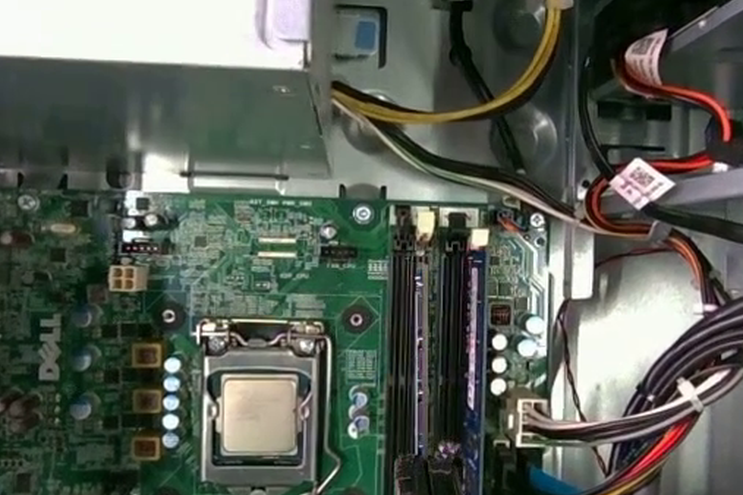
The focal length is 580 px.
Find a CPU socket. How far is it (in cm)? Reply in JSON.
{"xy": [264, 365], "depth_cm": 22.9}
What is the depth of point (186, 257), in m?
0.232
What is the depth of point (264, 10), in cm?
9.5
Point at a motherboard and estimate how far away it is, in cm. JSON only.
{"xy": [208, 369], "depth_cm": 22.7}
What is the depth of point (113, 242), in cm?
23.0
